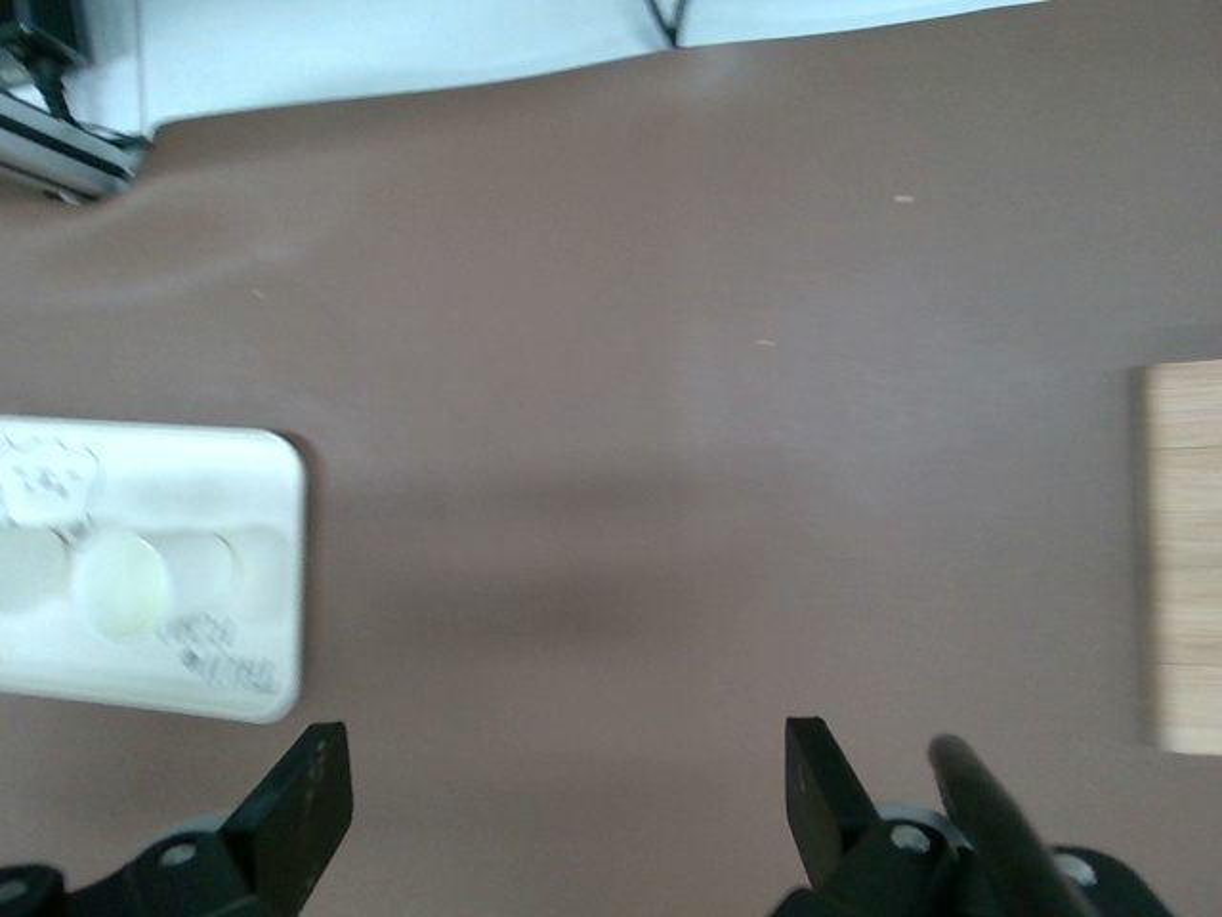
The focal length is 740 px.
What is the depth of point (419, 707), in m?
0.546
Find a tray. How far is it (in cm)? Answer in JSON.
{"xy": [230, 671], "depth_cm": 57.1}
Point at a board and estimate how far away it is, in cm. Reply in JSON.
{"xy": [1182, 553], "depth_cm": 44.3}
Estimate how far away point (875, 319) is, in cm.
48.5
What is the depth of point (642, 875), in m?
0.516
